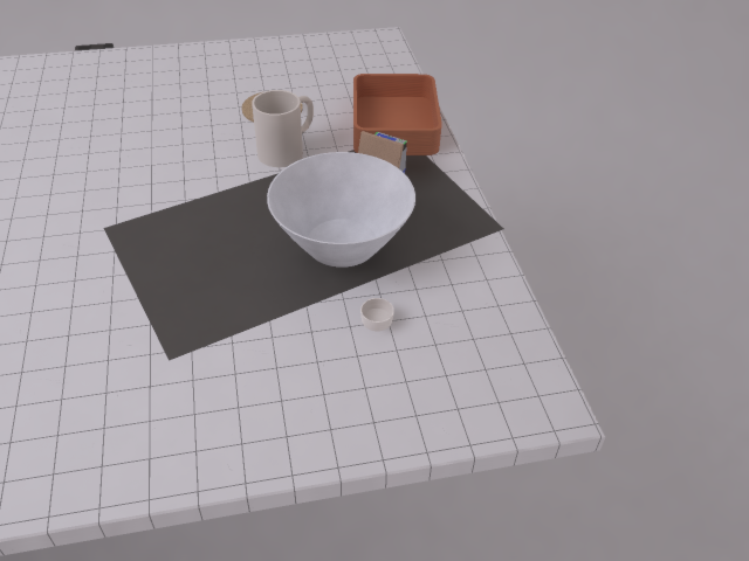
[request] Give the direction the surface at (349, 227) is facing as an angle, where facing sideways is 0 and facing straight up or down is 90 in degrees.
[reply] approximately 90°
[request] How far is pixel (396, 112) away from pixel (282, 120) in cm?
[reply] approximately 23.7cm
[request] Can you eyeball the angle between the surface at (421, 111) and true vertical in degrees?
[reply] approximately 90°
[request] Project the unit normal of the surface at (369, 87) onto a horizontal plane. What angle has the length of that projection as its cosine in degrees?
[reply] approximately 0°
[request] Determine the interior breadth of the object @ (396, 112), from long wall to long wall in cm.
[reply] approximately 12.4cm
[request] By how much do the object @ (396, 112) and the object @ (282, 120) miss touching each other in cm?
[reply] approximately 6.1cm
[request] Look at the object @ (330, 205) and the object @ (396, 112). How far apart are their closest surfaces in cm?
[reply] approximately 11.8cm
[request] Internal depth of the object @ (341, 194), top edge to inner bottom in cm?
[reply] approximately 7.9cm
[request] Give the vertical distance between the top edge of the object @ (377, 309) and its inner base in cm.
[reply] approximately 1.6cm
